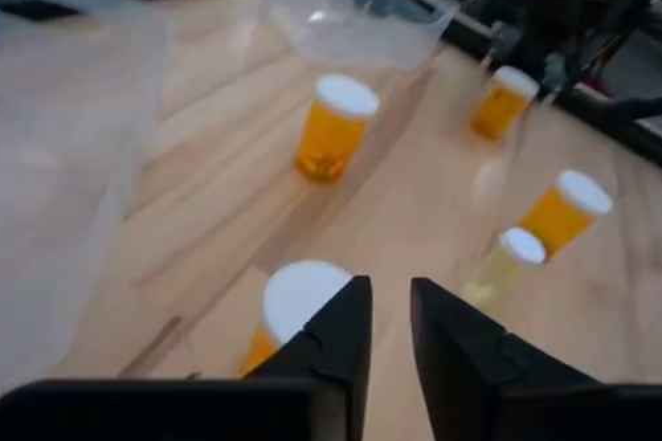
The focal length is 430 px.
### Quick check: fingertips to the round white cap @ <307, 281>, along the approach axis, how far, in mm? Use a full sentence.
In the pointing direction, the distance still to close between the jaws and the round white cap @ <307, 281> is 56 mm.

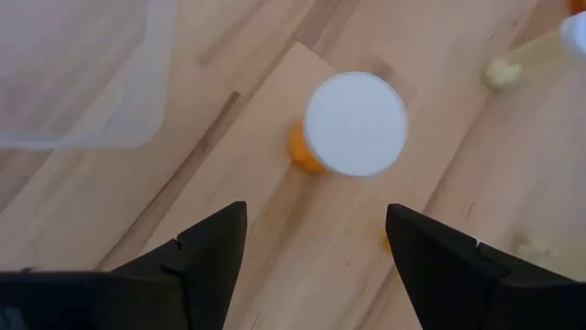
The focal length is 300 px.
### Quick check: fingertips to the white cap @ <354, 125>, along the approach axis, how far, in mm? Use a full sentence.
In the pointing direction, the distance still to close between the jaws and the white cap @ <354, 125> is 25 mm.

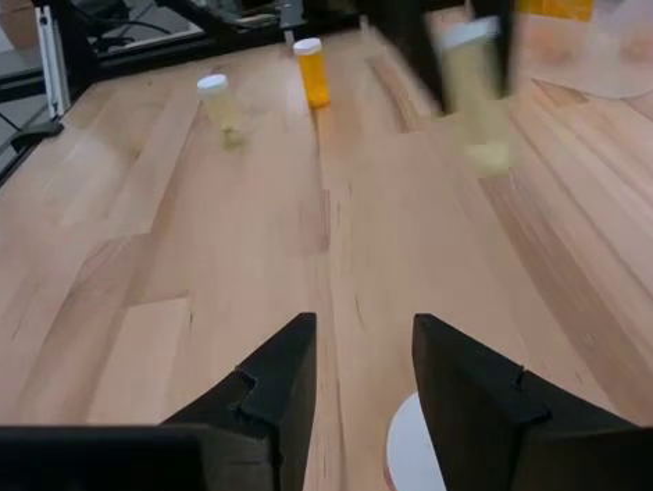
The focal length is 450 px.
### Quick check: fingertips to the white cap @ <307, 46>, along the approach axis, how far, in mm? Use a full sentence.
In the pointing direction, the distance still to close between the jaws and the white cap @ <307, 46> is 367 mm.

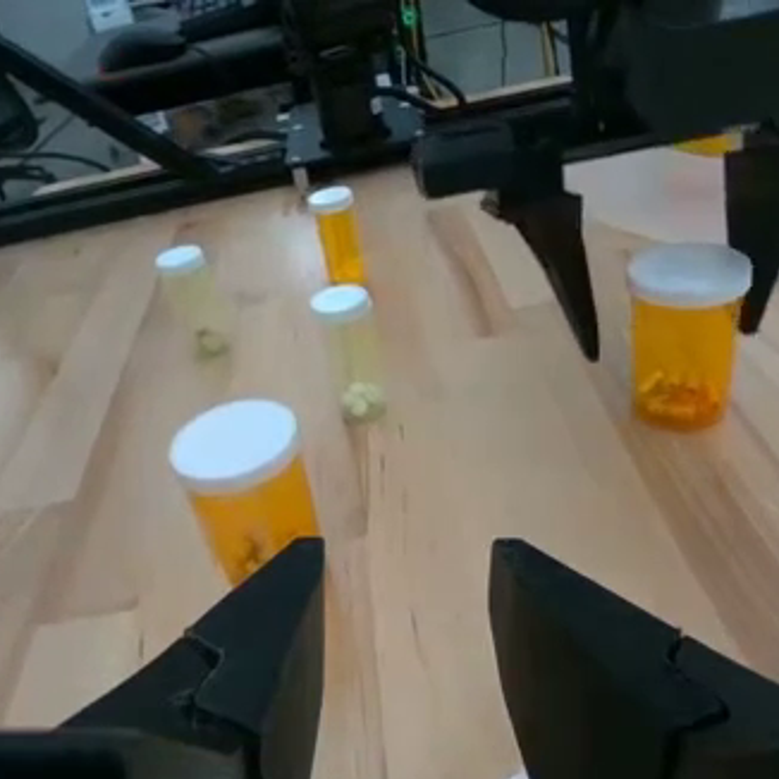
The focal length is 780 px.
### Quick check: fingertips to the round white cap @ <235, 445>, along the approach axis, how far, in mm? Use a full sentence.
In the pointing direction, the distance still to close between the jaws and the round white cap @ <235, 445> is 146 mm.

